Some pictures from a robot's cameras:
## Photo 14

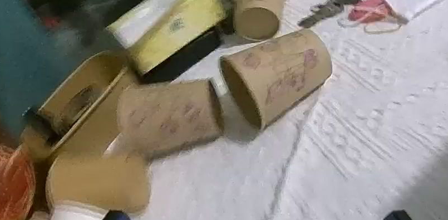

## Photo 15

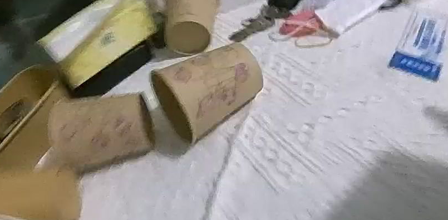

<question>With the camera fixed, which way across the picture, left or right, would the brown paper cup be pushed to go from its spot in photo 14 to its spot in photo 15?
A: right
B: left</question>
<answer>B</answer>
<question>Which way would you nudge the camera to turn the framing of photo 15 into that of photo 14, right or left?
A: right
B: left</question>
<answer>B</answer>
